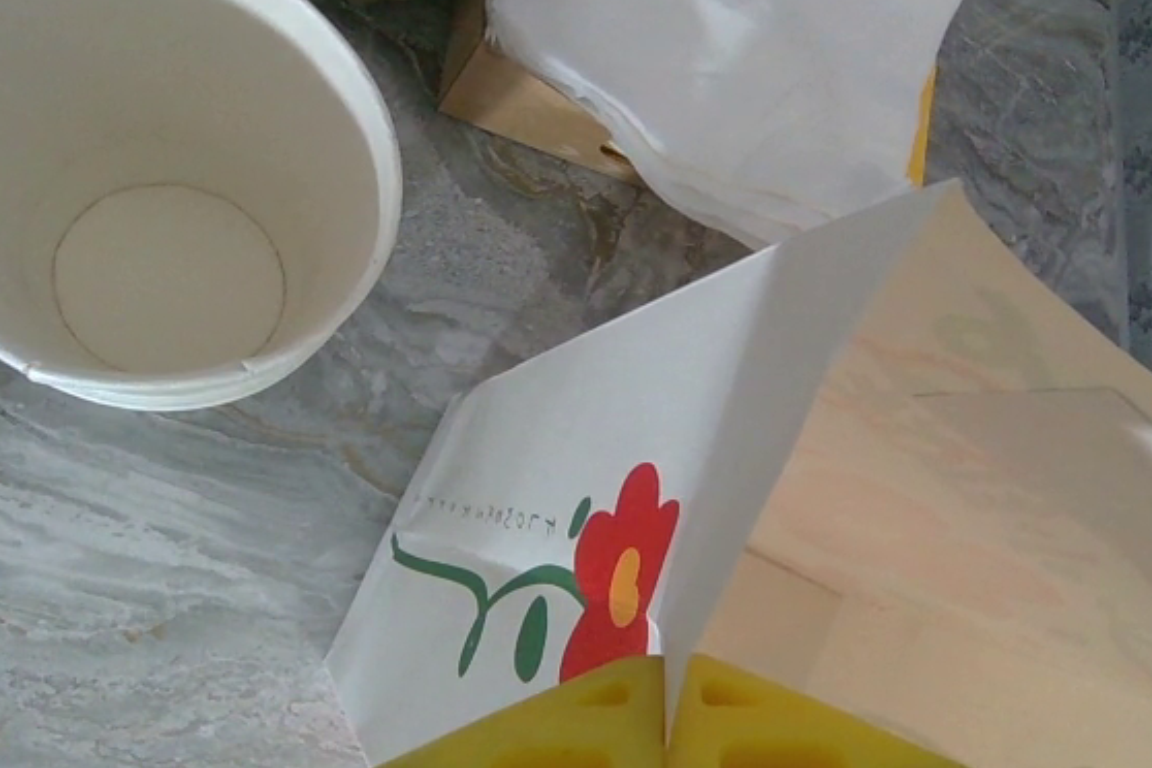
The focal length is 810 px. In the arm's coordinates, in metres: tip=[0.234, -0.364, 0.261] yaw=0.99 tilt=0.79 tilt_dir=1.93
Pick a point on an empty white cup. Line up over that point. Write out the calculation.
Empty white cup: pixel (174, 170)
Going straight down, the gripper lands at: (323, 586)
Gap right in the image ≈ -0.059 m
Gap up in the image ≈ 0.124 m
Image right, in the arm's axes = (cos(yaw), sin(yaw)) = (cos(0.99), sin(0.99)) = (0.549, 0.836)
Image up, in the arm's axes = (-sin(yaw), cos(yaw)) = (-0.836, 0.549)
Move = gap right × image right + gap up × image up = -0.059 × (0.549, 0.836) + 0.124 × (-0.836, 0.549) = (-0.136, 0.019) m
Target = tip + move = (0.234, -0.364) + (-0.136, 0.019) = (0.098, -0.345) m
Distance to move = √((-0.136)² + 0.019²) = 0.137 m
Lined up before the move (within 0.02 m)? 0.137 ≥ 0.02, so no
